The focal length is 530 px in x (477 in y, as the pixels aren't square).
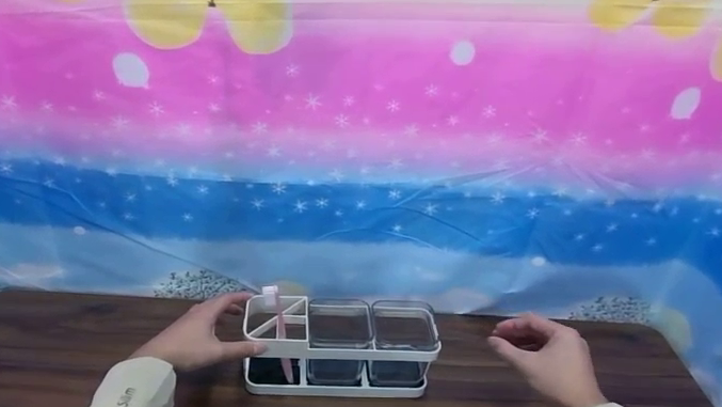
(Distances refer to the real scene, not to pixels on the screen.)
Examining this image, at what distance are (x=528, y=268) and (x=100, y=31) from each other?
619 mm

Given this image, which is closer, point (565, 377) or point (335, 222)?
point (565, 377)

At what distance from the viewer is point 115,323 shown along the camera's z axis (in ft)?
2.244

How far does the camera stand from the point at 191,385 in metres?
0.618

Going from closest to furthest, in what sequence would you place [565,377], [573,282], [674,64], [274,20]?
[565,377]
[274,20]
[674,64]
[573,282]

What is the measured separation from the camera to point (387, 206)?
0.721 meters

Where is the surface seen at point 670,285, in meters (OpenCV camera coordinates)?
(0.454, 0.138, 0.832)

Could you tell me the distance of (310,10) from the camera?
58.6 cm

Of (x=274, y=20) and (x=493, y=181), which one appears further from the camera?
(x=493, y=181)

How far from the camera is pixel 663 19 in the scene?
62.9cm

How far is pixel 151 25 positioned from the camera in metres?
0.563

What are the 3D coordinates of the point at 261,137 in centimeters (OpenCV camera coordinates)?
(-11.8, -8.5, 64.0)

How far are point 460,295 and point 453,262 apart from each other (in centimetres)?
6.0

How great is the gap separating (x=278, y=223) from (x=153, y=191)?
0.166 metres

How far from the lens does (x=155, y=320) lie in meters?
0.701

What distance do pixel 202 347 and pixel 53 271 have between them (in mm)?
352

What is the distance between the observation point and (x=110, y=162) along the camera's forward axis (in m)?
0.635

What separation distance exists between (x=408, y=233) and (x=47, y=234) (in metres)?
0.496

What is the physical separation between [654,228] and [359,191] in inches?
15.95

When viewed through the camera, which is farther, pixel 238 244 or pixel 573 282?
pixel 573 282

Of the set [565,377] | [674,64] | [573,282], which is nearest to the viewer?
[565,377]

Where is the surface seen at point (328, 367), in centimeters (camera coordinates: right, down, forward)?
(-4.0, 22.9, 65.0)

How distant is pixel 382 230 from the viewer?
741 millimetres
